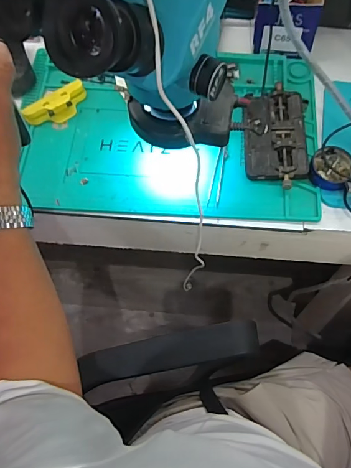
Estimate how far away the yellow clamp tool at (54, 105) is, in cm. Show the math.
Opposite edges: (25, 121), (86, 94)
True size across the view ≈ 9.9 cm
Size in pixels = √((86 − 25)² + (121 − 94)²) = 67 px
Focal length ≈ 370 px
Distance from the camera = focal length × true size / size in pixels = 370 × 9.9 / 67 = 54.7 cm
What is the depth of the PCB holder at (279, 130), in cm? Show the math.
Opposite edges: (279, 84), (283, 188)
True size across the view ≈ 15.1 cm
Size in pixels = √((283 − 279)² + (188 − 84)²) = 104 px
Distance from the camera = focal length × true size / size in pixels = 370 × 15.1 / 104 = 53.7 cm
